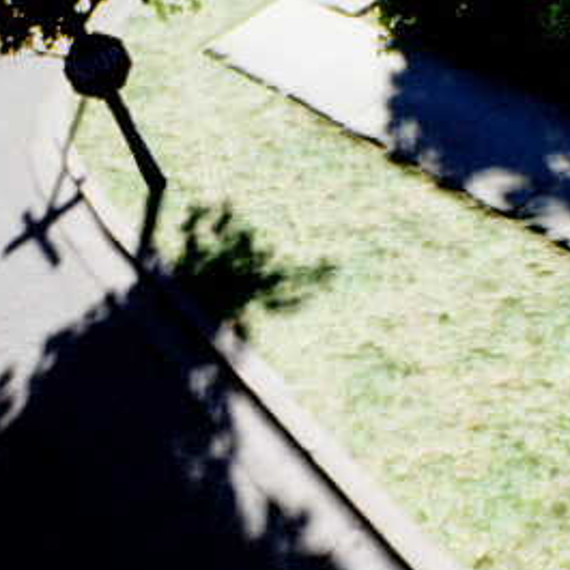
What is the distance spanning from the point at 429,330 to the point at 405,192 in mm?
1286

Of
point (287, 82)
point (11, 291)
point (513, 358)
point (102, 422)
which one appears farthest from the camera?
point (287, 82)

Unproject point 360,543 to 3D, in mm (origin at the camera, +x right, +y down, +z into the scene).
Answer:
(397, 1420, 3877)

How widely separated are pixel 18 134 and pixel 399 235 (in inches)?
193

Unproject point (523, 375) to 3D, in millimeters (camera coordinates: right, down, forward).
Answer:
(1352, 517, 4137)

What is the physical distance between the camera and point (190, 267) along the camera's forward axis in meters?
5.42

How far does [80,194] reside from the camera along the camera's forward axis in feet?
21.7

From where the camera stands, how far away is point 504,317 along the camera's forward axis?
174 inches

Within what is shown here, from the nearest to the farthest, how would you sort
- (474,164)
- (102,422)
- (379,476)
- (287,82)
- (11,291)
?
1. (379,476)
2. (102,422)
3. (474,164)
4. (11,291)
5. (287,82)

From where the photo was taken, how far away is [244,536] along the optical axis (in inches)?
160

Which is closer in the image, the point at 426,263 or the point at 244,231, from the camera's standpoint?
the point at 426,263

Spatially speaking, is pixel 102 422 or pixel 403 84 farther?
pixel 403 84

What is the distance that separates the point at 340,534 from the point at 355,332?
1.30 metres

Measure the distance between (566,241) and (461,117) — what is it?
154 cm

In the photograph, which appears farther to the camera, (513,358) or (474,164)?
(474,164)

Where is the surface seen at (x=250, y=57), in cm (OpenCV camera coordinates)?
(-38, -239, 716)

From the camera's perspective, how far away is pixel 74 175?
21.9 ft

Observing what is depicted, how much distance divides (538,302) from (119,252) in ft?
11.1

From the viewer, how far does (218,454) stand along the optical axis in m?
4.44

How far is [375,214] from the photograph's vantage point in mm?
5254

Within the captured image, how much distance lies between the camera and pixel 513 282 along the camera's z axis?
456 centimetres

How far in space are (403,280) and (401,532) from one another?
5.61ft

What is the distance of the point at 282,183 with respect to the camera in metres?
5.75
